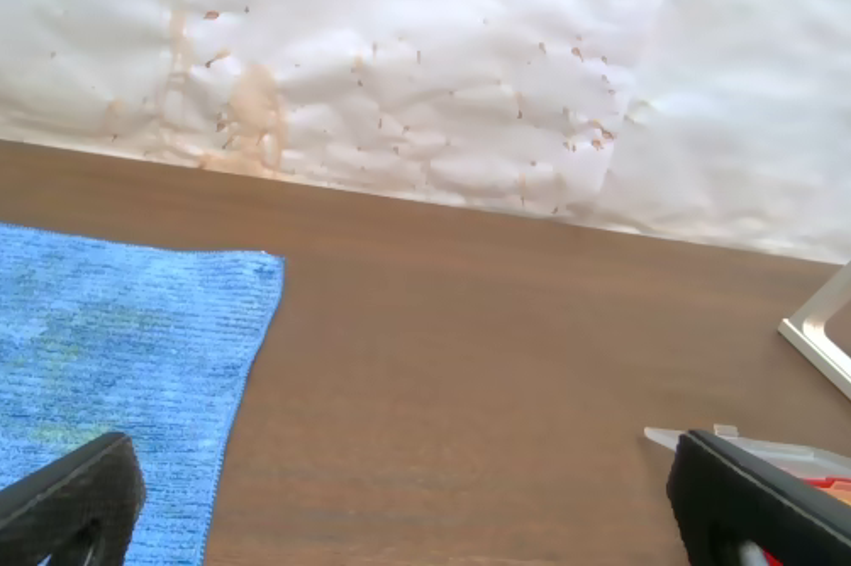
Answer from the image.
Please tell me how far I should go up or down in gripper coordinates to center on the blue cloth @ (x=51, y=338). Down 11.9 centimeters
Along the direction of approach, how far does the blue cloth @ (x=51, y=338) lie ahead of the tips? 19.8 centimeters
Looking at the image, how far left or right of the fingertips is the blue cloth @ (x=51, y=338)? Left 22.5 centimeters
